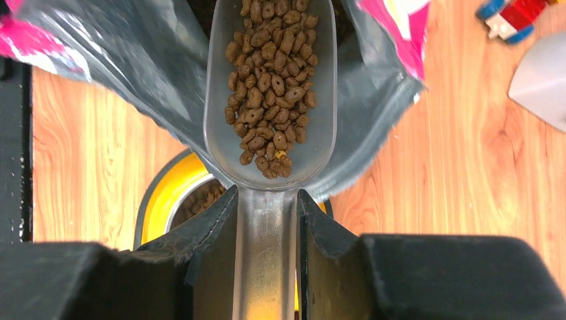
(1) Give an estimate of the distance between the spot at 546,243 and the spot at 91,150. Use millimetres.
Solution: roughly 556 mm
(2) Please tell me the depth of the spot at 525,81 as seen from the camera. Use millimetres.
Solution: roughly 341 mm
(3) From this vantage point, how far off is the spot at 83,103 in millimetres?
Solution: roughly 313 mm
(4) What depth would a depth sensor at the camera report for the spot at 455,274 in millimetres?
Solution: roughly 32 mm
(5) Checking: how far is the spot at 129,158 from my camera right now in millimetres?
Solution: roughly 315 mm
